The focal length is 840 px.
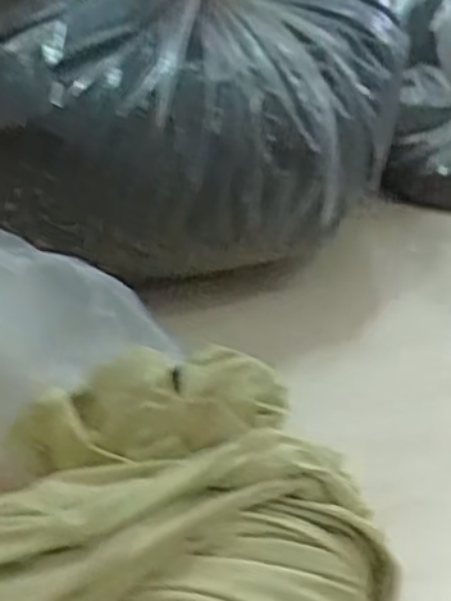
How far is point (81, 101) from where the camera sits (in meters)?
0.689

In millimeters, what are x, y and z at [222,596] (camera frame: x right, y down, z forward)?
(-2, 147, 409)

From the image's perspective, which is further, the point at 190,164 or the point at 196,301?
the point at 196,301

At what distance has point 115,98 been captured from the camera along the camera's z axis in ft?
2.248

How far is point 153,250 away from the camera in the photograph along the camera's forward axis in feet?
2.377

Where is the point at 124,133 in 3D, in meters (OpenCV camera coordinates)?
(-0.080, -0.131, 0.674)

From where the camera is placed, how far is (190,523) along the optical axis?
42.6 cm

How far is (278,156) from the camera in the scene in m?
0.709

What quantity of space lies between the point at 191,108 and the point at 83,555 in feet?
1.260

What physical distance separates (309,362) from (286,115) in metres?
0.207

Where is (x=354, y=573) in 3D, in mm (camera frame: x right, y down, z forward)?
(66, 140, 430)

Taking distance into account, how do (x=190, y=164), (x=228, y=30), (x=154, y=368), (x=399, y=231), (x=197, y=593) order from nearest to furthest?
(x=197, y=593), (x=154, y=368), (x=190, y=164), (x=228, y=30), (x=399, y=231)

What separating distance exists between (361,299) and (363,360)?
11.78 inches

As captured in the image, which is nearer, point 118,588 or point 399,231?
point 118,588

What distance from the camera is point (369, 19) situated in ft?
2.677

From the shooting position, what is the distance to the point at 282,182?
2.368 feet

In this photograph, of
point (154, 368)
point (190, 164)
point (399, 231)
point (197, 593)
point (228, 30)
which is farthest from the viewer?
point (399, 231)

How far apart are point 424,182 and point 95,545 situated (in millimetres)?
674

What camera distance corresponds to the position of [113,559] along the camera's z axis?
16.62 inches

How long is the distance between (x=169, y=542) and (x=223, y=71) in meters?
0.413

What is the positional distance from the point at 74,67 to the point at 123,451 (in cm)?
35.5

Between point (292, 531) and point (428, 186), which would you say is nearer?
point (292, 531)

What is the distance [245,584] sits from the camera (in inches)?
16.19
